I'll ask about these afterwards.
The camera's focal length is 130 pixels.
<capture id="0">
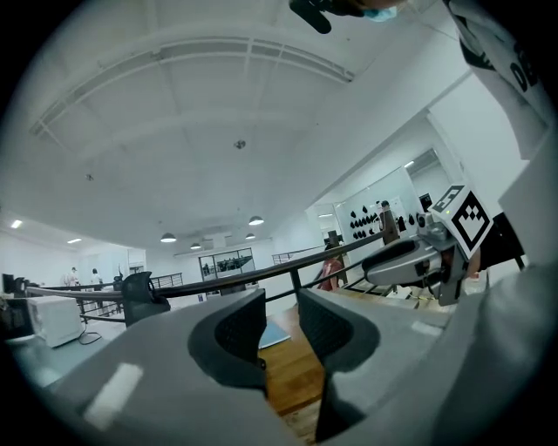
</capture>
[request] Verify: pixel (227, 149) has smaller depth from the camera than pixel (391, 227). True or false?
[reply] false
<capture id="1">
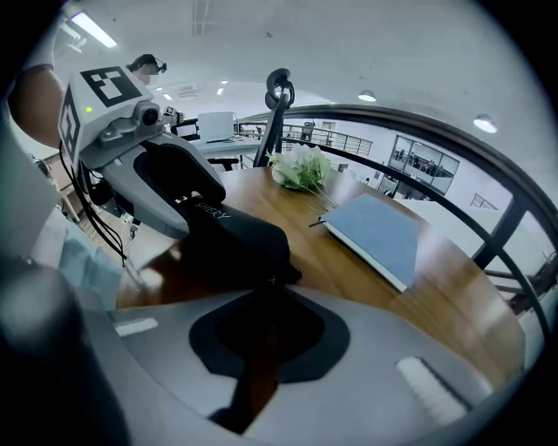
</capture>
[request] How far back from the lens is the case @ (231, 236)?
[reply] 0.3 feet
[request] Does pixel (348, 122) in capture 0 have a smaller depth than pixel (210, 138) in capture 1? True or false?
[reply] false
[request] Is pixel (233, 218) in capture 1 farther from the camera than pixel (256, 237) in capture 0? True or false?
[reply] false
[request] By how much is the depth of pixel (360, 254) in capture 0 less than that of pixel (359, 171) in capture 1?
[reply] 4.7 feet
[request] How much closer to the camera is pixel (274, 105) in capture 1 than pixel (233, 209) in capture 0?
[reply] 13.9 feet
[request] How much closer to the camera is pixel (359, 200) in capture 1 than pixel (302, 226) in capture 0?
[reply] 12.9 feet
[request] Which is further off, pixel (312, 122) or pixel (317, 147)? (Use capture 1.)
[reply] pixel (312, 122)
